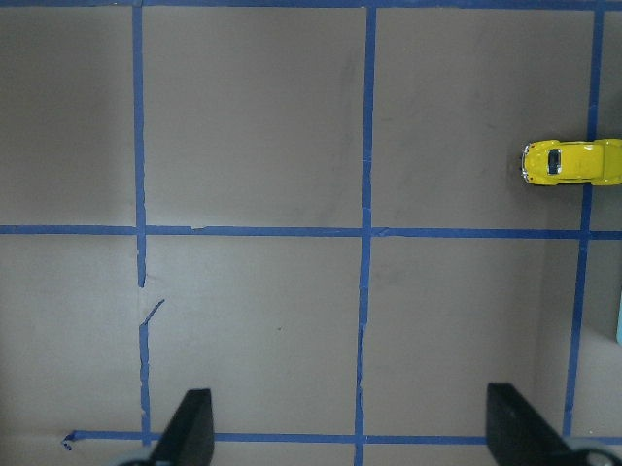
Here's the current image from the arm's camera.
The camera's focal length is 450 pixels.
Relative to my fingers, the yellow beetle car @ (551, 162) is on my right.
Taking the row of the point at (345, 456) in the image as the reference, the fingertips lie above it.
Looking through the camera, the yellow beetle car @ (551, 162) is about 456 millimetres away.
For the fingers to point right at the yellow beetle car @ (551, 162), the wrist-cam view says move up.
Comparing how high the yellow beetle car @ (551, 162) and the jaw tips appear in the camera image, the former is higher.
